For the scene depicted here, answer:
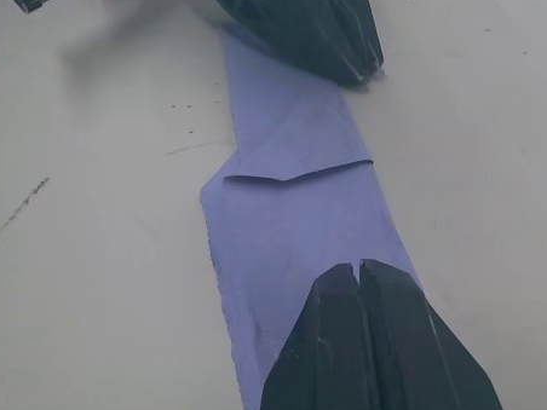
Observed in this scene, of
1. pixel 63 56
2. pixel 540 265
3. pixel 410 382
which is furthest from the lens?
pixel 63 56

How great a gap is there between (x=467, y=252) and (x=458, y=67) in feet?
0.215

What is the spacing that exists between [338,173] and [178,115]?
0.051 m

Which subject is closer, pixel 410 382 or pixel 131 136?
pixel 410 382

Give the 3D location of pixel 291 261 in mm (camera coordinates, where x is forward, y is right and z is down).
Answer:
(109, 4, 13)

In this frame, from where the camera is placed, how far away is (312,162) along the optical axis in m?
0.128

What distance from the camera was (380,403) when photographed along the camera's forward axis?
0.200 ft

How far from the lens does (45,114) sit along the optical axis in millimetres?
148

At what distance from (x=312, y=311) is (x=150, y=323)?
0.149ft

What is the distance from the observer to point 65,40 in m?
0.169

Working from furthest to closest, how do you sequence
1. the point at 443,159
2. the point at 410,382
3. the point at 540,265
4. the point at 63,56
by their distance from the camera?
the point at 63,56, the point at 443,159, the point at 540,265, the point at 410,382

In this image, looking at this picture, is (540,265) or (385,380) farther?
(540,265)

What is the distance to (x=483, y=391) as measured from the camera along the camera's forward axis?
0.200ft

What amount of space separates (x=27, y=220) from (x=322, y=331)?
0.299 feet

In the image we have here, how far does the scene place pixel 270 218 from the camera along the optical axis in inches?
4.68

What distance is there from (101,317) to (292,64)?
0.092 meters

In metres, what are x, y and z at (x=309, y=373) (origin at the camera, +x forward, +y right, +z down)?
(0.064, 0.005, 0.023)

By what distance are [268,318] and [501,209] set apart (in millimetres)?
64

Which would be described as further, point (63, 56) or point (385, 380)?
point (63, 56)

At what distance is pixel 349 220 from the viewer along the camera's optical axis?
0.117m

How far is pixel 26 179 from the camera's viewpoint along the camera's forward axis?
13.4 centimetres

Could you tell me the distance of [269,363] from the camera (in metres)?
0.098

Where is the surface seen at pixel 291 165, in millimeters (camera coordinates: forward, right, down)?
(128, 5, -11)
